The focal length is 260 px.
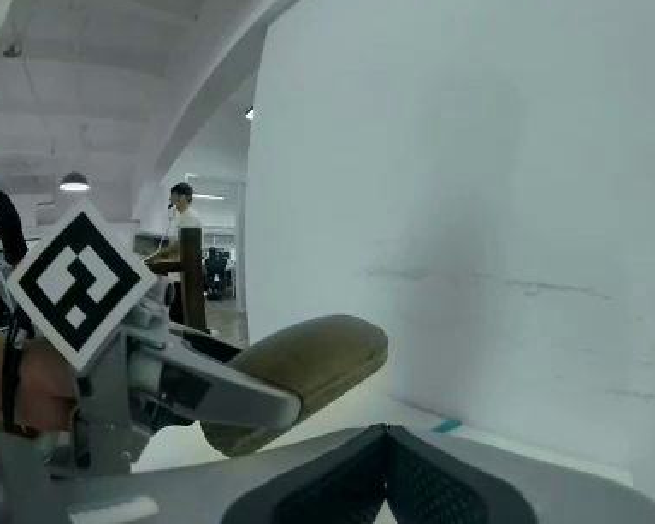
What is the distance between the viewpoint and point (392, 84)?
50.4 centimetres

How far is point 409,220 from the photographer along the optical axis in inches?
18.63

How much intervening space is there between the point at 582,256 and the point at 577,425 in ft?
0.874

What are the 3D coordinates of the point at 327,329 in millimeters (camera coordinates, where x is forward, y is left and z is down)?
(194, 1, 51)

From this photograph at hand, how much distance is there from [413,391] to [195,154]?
4.491 meters

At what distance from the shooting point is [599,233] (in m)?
0.237

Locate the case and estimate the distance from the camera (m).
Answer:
(300, 367), 0.169 m

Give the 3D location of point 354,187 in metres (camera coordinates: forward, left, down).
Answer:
(0.578, -0.057, -0.167)

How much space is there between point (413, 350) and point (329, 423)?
214 millimetres

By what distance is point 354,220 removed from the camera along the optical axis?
0.576 metres

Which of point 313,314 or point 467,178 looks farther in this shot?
point 313,314

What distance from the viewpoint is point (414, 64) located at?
18.25 inches

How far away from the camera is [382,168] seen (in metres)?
0.522

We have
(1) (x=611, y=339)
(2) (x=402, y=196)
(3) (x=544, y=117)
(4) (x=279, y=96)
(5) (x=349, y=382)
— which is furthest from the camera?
(4) (x=279, y=96)

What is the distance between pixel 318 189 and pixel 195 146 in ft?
13.283

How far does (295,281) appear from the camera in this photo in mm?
747

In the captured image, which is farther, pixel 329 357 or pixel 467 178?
pixel 467 178

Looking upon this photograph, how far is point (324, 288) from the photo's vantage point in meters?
0.652
